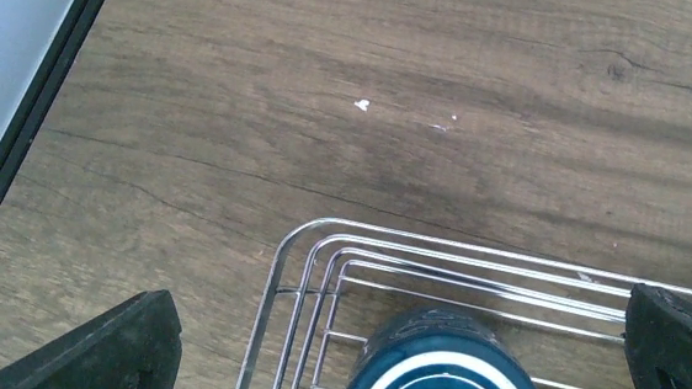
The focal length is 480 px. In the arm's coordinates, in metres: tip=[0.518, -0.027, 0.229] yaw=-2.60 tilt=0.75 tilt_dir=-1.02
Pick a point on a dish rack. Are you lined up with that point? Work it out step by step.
Dish rack: at (342, 273)
Where the gripper would land if lowered straight down: (406, 306)
Offset right in the picture ~ -0.039 m
Offset up in the picture ~ 0.020 m
Picture right, in the arm's axes = (cos(yaw), sin(yaw)) = (cos(-2.60), sin(-2.60)) = (-0.857, -0.516)
Picture up, in the arm's axes = (-sin(yaw), cos(yaw)) = (0.516, -0.857)
Move = offset right * picture right + offset up * picture up = -0.039 * (-0.857, -0.516) + 0.020 * (0.516, -0.857) = (0.044, 0.003) m
Goal = tip + move = (0.518, -0.027) + (0.044, 0.003) = (0.562, -0.024) m
Distance to move = sqrt(0.044**2 + 0.003**2) = 0.044 m
Lined up (within 0.02 m)? 0.044 >= 0.02, so no
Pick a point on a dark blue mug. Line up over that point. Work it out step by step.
Dark blue mug: at (434, 372)
Where the gripper would land if lowered straight down: (406, 306)
Offset right in the picture ~ 0.010 m
Offset up in the picture ~ -0.022 m
Picture right, in the arm's axes = (cos(yaw), sin(yaw)) = (cos(-2.60), sin(-2.60)) = (-0.857, -0.516)
Picture up, in the arm's axes = (-sin(yaw), cos(yaw)) = (0.516, -0.857)
Move = offset right * picture right + offset up * picture up = 0.010 * (-0.857, -0.516) + (-0.022) * (0.516, -0.857) = (-0.020, 0.014) m
Goal = tip + move = (0.518, -0.027) + (-0.020, 0.014) = (0.498, -0.013) m
Distance to move = sqrt((-0.020)**2 + 0.014**2) = 0.024 m
Lined up before moving (within 0.02 m)? 0.024 >= 0.02, so no
